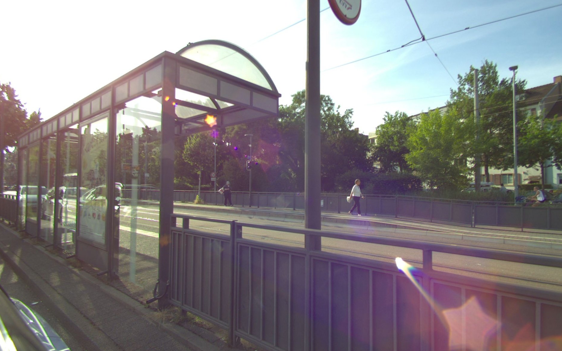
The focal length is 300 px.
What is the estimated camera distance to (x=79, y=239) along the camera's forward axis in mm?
6808

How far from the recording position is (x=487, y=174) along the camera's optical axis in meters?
37.1

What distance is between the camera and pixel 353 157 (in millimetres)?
31676

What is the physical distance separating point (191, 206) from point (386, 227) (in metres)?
13.3

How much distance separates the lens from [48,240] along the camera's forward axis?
6.82 meters

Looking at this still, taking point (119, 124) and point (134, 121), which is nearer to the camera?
point (134, 121)

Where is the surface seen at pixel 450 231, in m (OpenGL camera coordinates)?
(5.26, -1.71, -9.36)

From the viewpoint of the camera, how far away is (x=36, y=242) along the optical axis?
6375 millimetres

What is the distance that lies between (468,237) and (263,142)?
70.5ft

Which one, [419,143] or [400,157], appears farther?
[400,157]

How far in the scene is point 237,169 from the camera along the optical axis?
3206 cm

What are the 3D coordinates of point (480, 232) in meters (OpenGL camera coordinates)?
(6.15, -1.73, -9.35)

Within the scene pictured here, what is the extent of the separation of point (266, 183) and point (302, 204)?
1791 centimetres

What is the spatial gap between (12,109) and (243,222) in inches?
461

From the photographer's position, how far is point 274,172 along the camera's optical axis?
39.0 m

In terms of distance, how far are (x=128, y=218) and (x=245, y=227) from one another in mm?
6760

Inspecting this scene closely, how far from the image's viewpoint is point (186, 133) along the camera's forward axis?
6007 mm

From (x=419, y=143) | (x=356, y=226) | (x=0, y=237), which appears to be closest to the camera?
(x=0, y=237)

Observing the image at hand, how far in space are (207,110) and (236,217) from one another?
10.7m

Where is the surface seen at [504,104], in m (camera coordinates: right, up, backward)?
(24.84, 7.70, -33.74)

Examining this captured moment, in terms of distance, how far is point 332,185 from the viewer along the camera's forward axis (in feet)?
103

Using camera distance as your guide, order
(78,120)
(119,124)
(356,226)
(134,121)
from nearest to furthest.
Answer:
(134,121)
(119,124)
(78,120)
(356,226)

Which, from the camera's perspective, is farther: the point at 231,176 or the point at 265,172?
the point at 265,172
